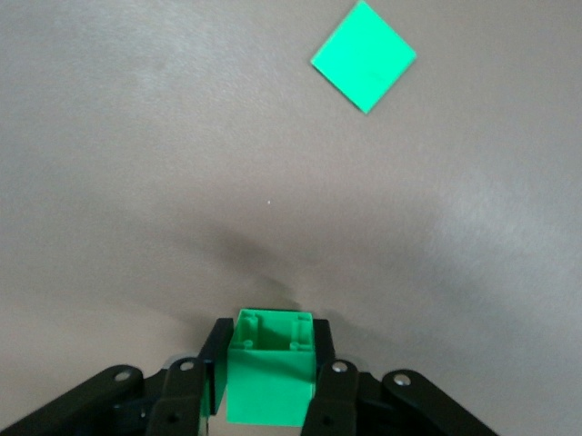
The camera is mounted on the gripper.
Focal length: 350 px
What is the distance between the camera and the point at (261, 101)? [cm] The depth is 14.9 centimeters.
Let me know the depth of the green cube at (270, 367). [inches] 5.1 inches from the camera.
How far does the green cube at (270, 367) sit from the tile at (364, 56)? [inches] I'd say 5.0 inches.
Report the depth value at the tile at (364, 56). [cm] The camera is 14.5 centimeters from the tile at (364, 56).
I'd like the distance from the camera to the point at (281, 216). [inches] Close to 6.2 inches.
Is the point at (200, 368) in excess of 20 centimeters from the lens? no
